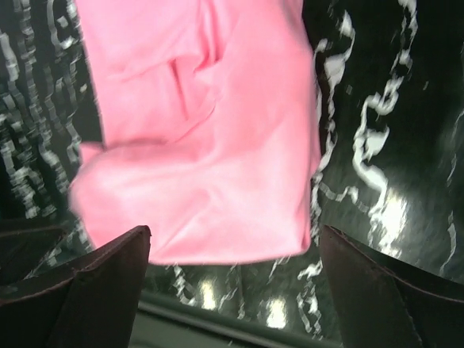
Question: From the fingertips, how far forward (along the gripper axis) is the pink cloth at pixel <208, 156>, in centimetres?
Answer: 11.9 centimetres

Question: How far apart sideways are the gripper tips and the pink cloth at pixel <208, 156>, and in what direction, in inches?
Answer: left 0.9 inches

